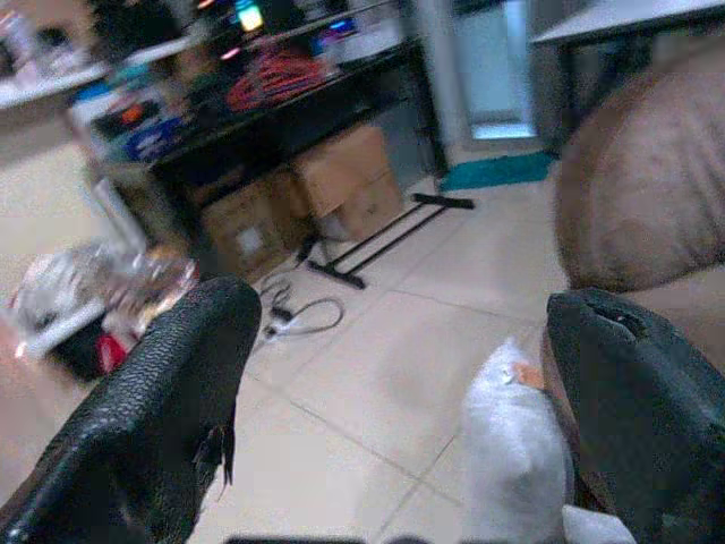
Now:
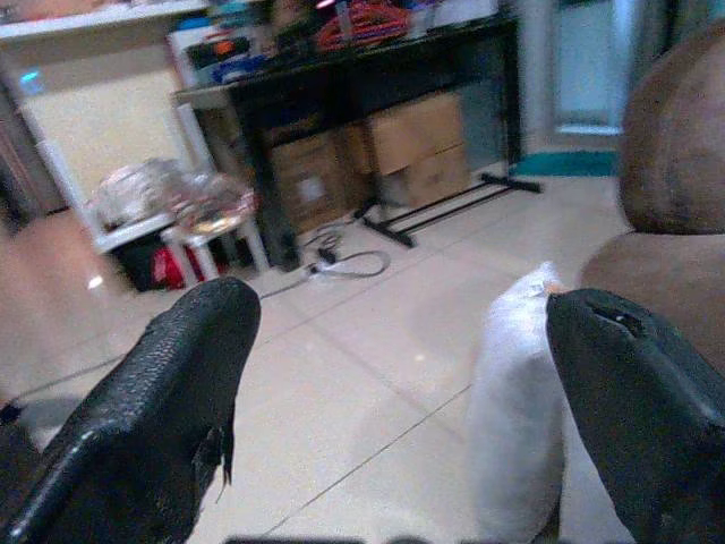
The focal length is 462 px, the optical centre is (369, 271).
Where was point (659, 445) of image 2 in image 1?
on the gripper
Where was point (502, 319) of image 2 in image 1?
[485, 420]
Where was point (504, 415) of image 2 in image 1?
[504, 512]
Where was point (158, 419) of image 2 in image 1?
on the gripper
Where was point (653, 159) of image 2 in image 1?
[588, 232]
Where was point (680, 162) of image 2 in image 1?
[612, 233]
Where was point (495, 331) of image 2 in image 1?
[481, 433]
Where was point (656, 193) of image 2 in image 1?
[596, 260]
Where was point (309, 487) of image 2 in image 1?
out of view
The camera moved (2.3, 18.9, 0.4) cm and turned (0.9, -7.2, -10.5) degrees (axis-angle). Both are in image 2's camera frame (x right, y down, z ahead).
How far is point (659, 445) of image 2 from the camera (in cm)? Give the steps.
Same point in image 1: it moves with the camera, so can't triangulate
Estimated depth ≈ 6.8 cm
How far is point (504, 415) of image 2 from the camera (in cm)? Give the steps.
Same point in image 1: (504, 512)
Lens distortion: small
Corrected for the turn = (504, 512) rotated by (-0.9, 7.2, 10.5) degrees = (521, 558)
Disparity in y = 558 - 415 = 143 px
Pixels from centre = 558 - 271 = 287 px
Depth = (focal length × move down - pixels from centre × move ahead) / disparity = (462 × 18.9 - 287 × 0.4) / 143 = (8731.8 - 114.8) / 143 = 8617 / 143 = 60.3 cm
